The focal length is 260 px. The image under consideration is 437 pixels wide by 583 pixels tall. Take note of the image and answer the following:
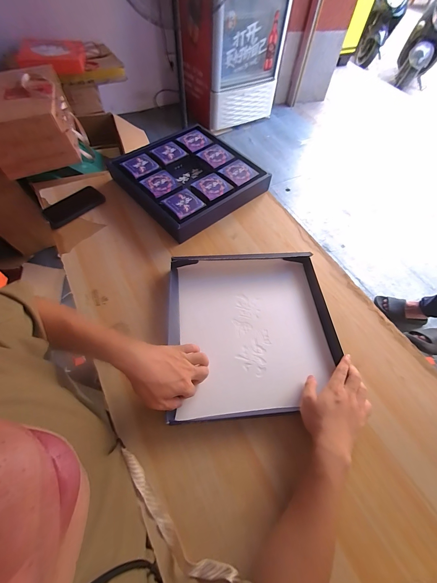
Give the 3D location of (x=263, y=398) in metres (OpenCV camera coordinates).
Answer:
(0.085, 0.201, 0.496)

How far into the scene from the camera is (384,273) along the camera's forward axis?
1.787 metres

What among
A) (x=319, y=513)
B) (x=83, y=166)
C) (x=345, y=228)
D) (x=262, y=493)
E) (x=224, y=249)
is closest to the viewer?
(x=319, y=513)

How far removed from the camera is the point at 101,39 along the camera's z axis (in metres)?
1.999

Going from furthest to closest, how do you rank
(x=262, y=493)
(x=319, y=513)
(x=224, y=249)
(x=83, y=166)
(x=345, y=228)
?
(x=345, y=228) → (x=83, y=166) → (x=224, y=249) → (x=262, y=493) → (x=319, y=513)

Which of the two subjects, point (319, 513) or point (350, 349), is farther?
point (350, 349)

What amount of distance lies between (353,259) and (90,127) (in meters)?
1.845

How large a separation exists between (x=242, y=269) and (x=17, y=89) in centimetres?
128.7

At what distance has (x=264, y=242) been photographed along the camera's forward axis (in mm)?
713

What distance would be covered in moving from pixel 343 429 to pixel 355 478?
0.365ft

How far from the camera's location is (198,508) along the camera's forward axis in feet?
1.365

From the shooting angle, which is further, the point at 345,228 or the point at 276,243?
the point at 345,228

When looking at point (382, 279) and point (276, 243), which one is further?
point (382, 279)

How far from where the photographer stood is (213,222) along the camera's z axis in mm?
727

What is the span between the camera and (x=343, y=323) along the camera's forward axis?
60.0 centimetres

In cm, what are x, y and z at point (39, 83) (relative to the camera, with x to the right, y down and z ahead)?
(-78.6, -91.4, 116.2)

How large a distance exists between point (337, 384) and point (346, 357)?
0.074 metres

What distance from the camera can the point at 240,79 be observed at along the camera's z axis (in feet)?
7.438

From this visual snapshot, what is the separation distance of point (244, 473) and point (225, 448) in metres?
0.048

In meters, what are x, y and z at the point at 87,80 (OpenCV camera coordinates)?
(-0.881, -1.418, 1.774)

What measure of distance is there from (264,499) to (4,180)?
1497 millimetres

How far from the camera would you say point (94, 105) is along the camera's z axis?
6.420 feet

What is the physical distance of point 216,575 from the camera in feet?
1.220
